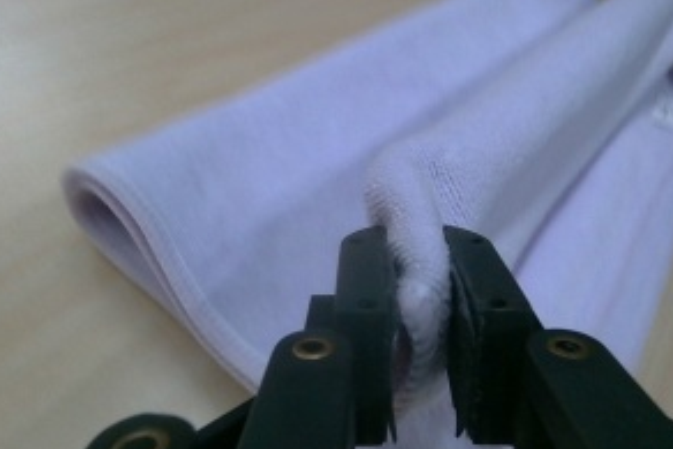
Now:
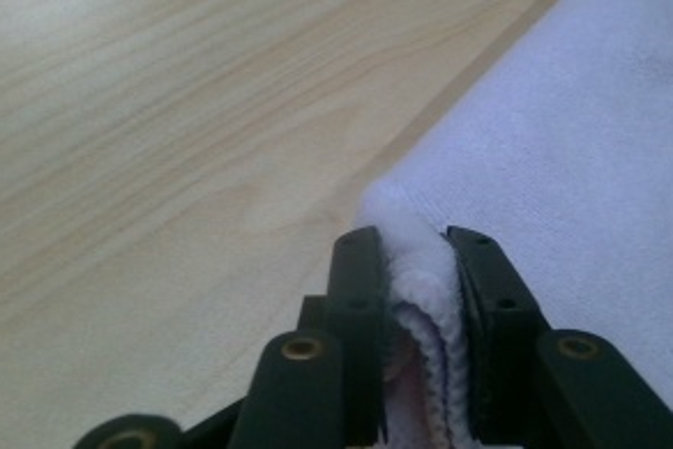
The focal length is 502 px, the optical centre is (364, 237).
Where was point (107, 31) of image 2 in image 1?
[16, 33]
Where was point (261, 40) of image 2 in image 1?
[122, 42]
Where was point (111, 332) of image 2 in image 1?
[1, 176]
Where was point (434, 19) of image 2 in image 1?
[244, 35]
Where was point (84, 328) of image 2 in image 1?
out of view
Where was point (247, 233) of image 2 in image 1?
[97, 134]
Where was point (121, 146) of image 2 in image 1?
[18, 89]
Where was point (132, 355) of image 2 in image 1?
[13, 187]
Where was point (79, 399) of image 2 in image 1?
out of view
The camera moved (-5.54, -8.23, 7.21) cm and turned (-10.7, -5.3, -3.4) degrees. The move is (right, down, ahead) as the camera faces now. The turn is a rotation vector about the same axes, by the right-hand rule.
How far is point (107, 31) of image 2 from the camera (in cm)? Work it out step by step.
Match in image 1: (16, 33)
Lens distortion: small
Corrected for the turn = (16, 33) rotated by (10.7, 5.3, 3.4) degrees = (66, -91)
Shift in y = -91 - 31 = -122 px
Pixels from centre = -91 - 237 = -328 px
Depth = (focal length * move down - pixels from centre * move ahead) / shift = (502 * (-8.23) - (-328) * 7.21) / (-122) = (-4131.46 - (-2364.88)) / (-122) = -1766.58 / (-122) = 14.5 cm
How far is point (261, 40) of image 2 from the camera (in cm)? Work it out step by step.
Match in image 1: (122, 42)
Lens distortion: small
Corrected for the turn = (122, 42) rotated by (10.7, 5.3, 3.4) degrees = (172, -79)
Shift in y = -79 - 40 = -119 px
Pixels from centre = -79 - 237 = -316 px
Depth = (focal length * move down - pixels from centre * move ahead) / shift = (502 * (-8.23) - (-316) * 7.21) / (-119) = (-4131.46 - (-2278.36)) / (-119) = -1853.1 / (-119) = 15.6 cm
